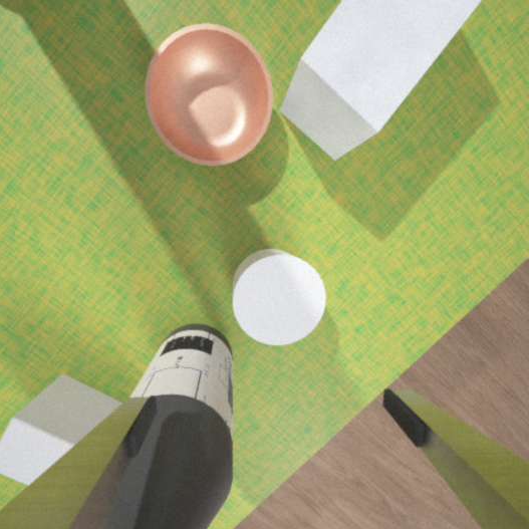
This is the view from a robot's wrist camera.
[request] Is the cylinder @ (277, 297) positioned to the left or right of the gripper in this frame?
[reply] Right, I think.
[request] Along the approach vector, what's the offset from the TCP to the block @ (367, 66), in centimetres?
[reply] 6.6 cm more.
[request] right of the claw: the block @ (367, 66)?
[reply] Yes
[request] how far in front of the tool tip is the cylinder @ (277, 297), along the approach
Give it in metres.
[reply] 0.082 m from the fingertips.
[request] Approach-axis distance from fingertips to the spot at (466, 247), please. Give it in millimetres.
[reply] Close to 135 mm.
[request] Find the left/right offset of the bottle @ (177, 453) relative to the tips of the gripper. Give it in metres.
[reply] Around 0.037 m to the left.
